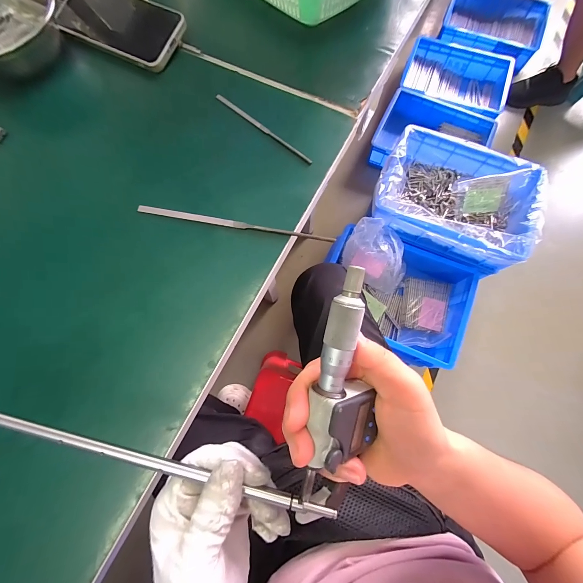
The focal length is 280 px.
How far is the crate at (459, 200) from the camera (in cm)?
78.1
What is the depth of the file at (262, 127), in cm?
30.3
